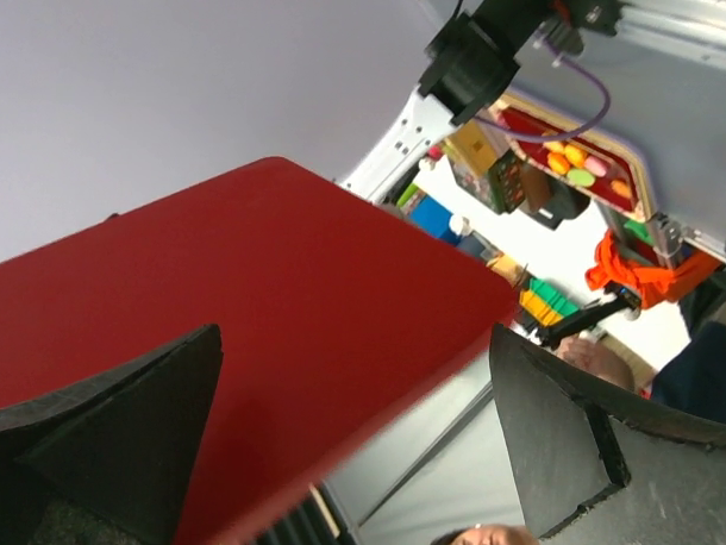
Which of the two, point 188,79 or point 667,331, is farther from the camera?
point 667,331

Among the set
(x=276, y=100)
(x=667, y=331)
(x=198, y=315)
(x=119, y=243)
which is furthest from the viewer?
(x=667, y=331)

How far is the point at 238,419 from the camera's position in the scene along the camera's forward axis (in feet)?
0.464

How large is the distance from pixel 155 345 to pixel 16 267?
109 mm

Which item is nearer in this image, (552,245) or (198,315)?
(198,315)

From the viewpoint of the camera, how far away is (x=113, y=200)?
67.5 cm

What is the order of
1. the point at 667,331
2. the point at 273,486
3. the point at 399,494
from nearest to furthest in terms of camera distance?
the point at 273,486
the point at 667,331
the point at 399,494

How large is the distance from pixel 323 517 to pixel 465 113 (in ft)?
10.044

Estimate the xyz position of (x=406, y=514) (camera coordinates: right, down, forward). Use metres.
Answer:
(0.264, 1.473, 2.821)

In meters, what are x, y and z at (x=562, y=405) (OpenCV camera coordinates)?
(0.039, 0.026, 0.089)

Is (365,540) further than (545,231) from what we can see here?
Yes

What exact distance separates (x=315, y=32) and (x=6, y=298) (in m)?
0.604

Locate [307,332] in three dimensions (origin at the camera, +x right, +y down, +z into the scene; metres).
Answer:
(-0.020, 0.021, 0.167)

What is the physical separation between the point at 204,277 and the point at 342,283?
0.061m

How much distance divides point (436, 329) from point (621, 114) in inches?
21.70

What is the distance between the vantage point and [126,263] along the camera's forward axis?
215mm

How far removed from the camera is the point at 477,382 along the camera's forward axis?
2812 millimetres

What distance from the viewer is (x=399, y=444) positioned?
9.846 feet

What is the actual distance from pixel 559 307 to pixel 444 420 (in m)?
1.041

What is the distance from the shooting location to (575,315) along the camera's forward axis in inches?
42.97

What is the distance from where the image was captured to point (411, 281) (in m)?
0.183

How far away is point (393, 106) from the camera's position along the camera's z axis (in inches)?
32.24

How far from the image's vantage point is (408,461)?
2925 millimetres
